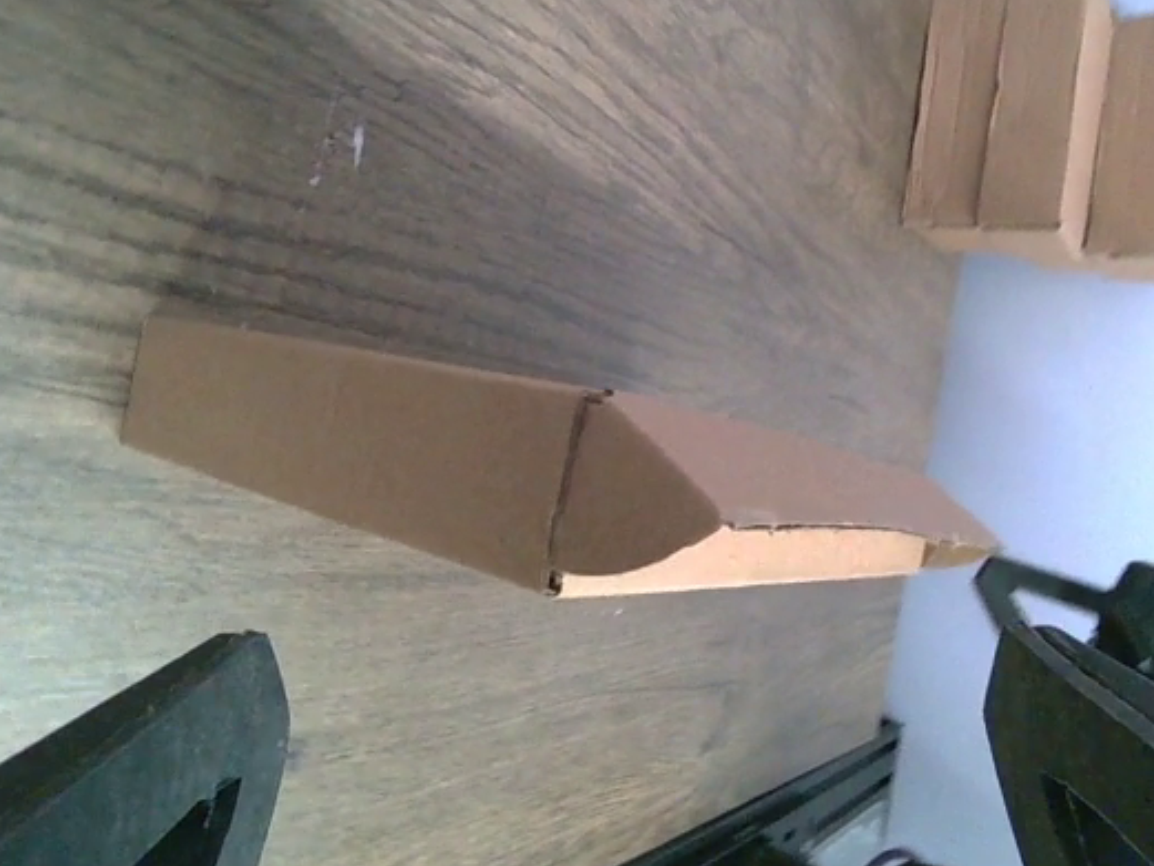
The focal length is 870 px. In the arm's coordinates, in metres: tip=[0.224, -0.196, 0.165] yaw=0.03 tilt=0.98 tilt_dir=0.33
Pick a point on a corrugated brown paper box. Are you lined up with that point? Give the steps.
Corrugated brown paper box: pixel (561, 488)
Going straight down, the gripper lands at: (34, 451)
Offset right in the image ~ 0.022 m
Offset up in the image ~ 0.010 m, after correcting for the viewing angle (in raw pixels, the point is below the landing spot)
Image right, in the arm's axes = (cos(yaw), sin(yaw)) = (cos(0.03), sin(0.03)) = (1.000, 0.030)
Image up, in the arm's axes = (-sin(yaw), cos(yaw)) = (-0.030, 1.000)
Move = offset right * image right + offset up * image up = 0.022 * (1.000, 0.030) + 0.010 * (-0.030, 1.000) = (0.022, 0.011) m
New position = tip + move = (0.224, -0.196) + (0.022, 0.011) = (0.246, -0.185) m
Distance to move = sqrt(0.022**2 + 0.011**2) = 0.025 m
Lined up (within 0.02 m)? 0.025 >= 0.02, so no
